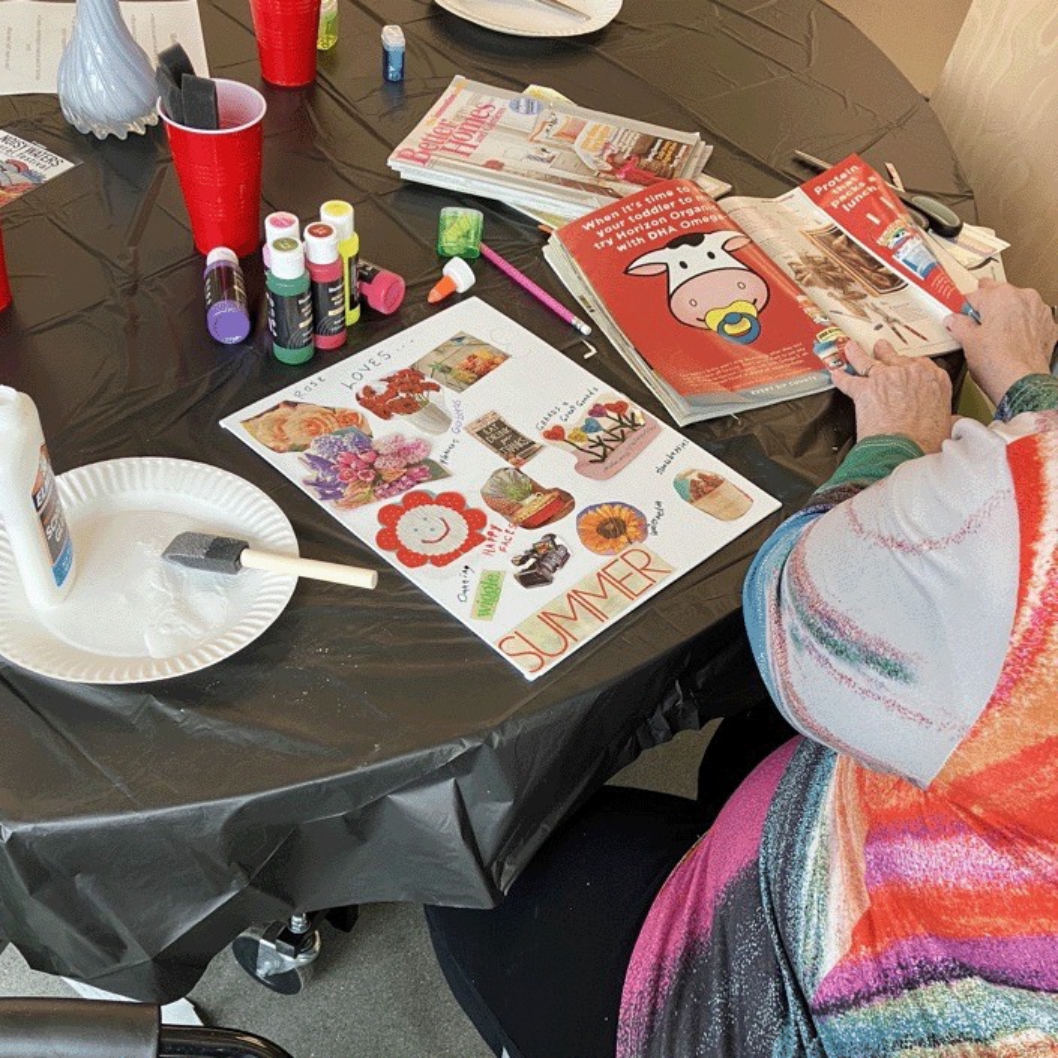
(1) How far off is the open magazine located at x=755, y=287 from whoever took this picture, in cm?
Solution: 145.6 cm
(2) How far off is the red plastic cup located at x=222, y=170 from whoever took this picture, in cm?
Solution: 135.9 cm
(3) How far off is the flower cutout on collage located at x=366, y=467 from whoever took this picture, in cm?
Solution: 127.6 cm
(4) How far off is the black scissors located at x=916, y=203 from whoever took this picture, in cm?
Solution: 157.9 cm
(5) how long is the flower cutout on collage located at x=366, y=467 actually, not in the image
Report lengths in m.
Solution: 0.104 m
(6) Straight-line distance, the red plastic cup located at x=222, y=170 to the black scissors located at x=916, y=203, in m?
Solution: 0.629 m
